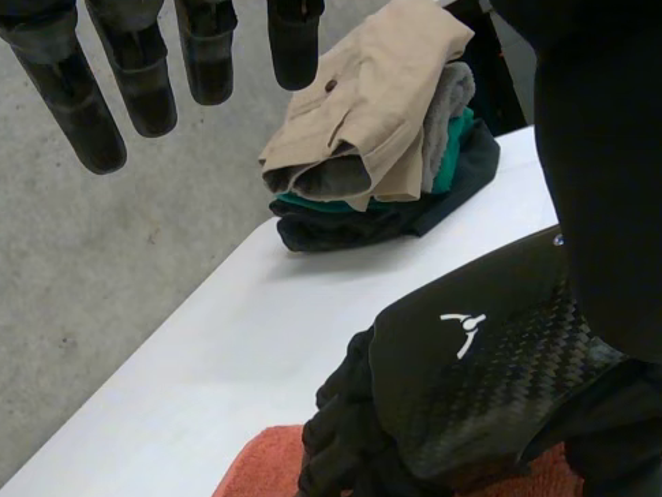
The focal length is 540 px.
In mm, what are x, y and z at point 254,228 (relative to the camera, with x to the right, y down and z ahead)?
(-142, -36, 993)

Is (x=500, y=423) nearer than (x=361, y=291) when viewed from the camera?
Yes

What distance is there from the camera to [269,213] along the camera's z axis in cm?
103.4

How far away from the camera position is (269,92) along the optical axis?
1106 mm

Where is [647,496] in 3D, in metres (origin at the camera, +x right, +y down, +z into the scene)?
(0.103, 0.081, 0.172)

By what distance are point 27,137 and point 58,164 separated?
0.158ft

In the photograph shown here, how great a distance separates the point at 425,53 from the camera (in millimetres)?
564

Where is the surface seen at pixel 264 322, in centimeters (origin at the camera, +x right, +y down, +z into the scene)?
(-7.5, 8.3, 59.3)

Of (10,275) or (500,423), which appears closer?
(500,423)

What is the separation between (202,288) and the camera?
832mm

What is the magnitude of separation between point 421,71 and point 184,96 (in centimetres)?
50.6

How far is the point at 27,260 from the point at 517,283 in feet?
2.099

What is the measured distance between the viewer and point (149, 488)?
423mm

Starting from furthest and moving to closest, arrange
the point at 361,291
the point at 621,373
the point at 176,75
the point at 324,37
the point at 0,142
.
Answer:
1. the point at 324,37
2. the point at 176,75
3. the point at 0,142
4. the point at 361,291
5. the point at 621,373

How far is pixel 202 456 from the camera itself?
42.5cm

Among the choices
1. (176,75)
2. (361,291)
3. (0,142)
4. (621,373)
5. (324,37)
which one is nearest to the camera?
(621,373)

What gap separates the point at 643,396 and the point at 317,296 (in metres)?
0.439

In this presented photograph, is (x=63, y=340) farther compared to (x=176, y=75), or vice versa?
(x=176, y=75)

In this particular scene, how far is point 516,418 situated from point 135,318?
68.4 centimetres

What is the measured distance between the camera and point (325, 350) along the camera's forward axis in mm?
479

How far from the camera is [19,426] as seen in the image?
23.67 inches

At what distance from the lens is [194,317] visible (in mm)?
733

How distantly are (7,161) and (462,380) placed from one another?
26.53 inches
